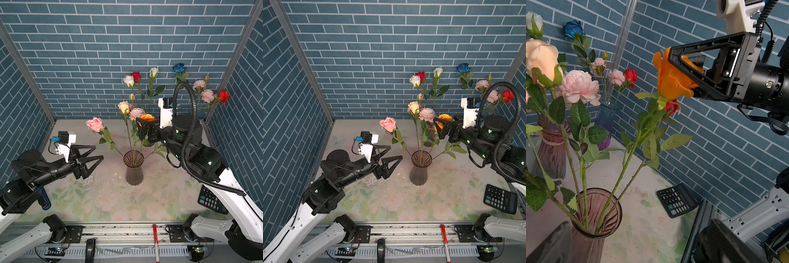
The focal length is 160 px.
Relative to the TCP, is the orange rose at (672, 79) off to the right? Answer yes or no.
yes
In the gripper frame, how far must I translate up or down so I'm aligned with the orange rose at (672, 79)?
up: 2.0in
